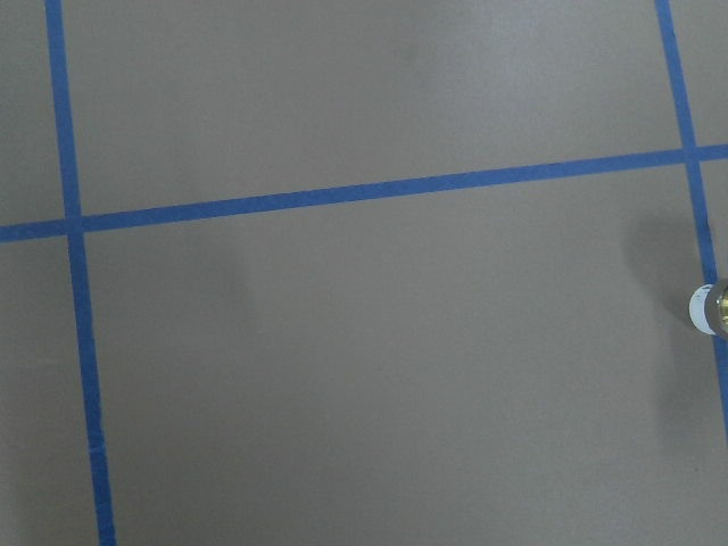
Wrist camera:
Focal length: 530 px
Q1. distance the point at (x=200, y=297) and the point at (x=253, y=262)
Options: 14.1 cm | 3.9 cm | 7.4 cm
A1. 3.9 cm

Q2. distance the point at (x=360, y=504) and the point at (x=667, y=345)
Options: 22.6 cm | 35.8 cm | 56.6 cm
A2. 22.6 cm

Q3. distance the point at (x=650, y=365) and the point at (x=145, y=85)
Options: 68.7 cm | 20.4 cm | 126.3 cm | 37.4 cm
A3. 37.4 cm

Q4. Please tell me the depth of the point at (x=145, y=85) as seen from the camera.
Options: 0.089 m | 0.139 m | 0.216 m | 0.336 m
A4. 0.336 m

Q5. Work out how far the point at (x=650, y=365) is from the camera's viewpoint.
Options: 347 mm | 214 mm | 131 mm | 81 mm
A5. 347 mm

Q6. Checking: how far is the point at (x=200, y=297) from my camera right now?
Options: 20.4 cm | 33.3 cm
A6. 33.3 cm

